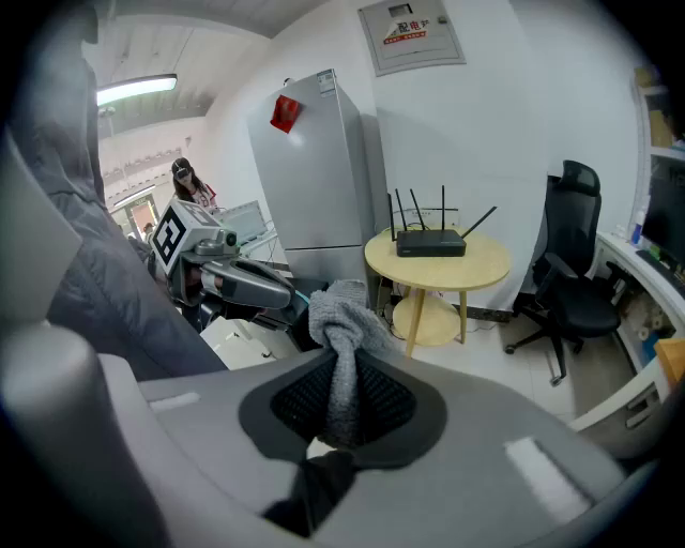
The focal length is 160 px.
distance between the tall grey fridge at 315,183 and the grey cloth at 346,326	30.1 inches.
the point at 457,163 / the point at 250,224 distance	50.2 inches.
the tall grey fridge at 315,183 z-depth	27.9 inches.
